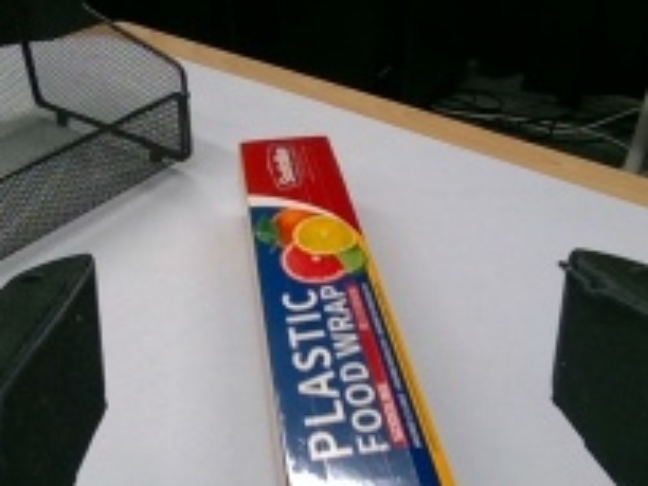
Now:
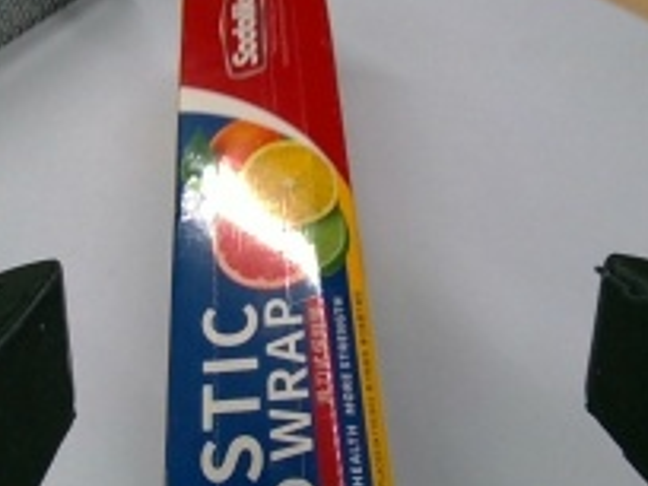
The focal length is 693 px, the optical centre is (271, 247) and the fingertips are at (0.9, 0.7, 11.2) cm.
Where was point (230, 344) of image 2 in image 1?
[301, 309]
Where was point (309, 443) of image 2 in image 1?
[358, 346]
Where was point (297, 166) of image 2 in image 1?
[327, 227]
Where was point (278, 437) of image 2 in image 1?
[339, 346]
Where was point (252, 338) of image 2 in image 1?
[315, 305]
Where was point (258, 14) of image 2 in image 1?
[292, 159]
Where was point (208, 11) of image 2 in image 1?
[258, 159]
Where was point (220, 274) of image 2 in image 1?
[290, 278]
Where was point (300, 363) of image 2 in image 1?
[346, 313]
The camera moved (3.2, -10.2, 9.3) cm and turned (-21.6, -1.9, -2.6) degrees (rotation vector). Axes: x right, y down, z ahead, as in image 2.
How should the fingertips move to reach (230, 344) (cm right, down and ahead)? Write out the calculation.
Match in image 1: (301, 309)
Lens distortion: small
Without the rotation = (301, 309) rotated by (21.6, 1.9, 2.6) degrees = (329, 44)
Disparity in y = 44 − 344 = -300 px
Pixels from centre = 44 − 247 = -203 px
Depth = (focal length × move down − pixels from centre × move ahead) ÷ disparity = (693 × (-10.2) − (-203) × 9.3) ÷ (-300) = (-7068.6 − (-1887.9)) ÷ (-300) = -5180.7 ÷ (-300) = 17.3 cm
Right of the camera = (x − centre x) × depth ÷ focal length = (230 − 271) × 17.3 ÷ 693 = -1.0 cm
Down from the camera = (y − centre y) × depth ÷ focal length = (344 − 247) × 17.3 ÷ 693 = 2.4 cm
From the fingertips = (right, down, depth) − fingertips = (-1.0, 2.4, 17.3) − (0.9, 0.7, 11.2) = (-1.9, 1.7, 6.1) cm
Would closing now pinch that exact spot? no
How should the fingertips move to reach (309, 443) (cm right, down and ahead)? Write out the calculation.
Match in image 1: (358, 346)
Lens distortion: small
Without the rotation = (358, 346) rotated by (21.6, 1.9, 2.6) degrees = (385, 85)
Disparity in y = 85 − 443 = -358 px
Pixels from centre = 85 − 247 = -162 px
Depth = (focal length × move down − pixels from centre × move ahead) ÷ disparity = (693 × (-10.2) − (-162) × 9.3) ÷ (-358) = (-7068.6 − (-1506.6)) ÷ (-358) = -5562 ÷ (-358) = 15.5 cm
Right of the camera = (x − centre x) × depth ÷ focal length = (309 − 271) × 15.5 ÷ 693 = 0.8 cm
Down from the camera = (y − centre y) × depth ÷ focal length = (443 − 247) × 15.5 ÷ 693 = 4.4 cm
From the fingertips = (right, down, depth) − fingertips = (0.8, 4.4, 15.5) − (0.9, 0.7, 11.2) = (-0.1, 3.7, 4.3) cm
Would closing now pinch that exact spot? no
